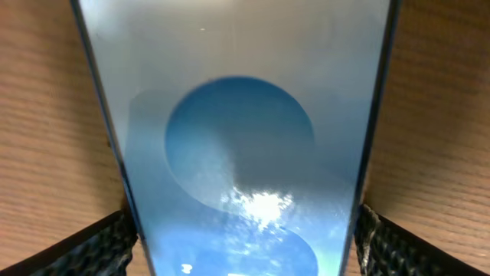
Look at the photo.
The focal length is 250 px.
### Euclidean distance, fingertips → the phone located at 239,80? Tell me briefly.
From the fingertips, the distance to the phone located at 239,80 comes to 56 millimetres.

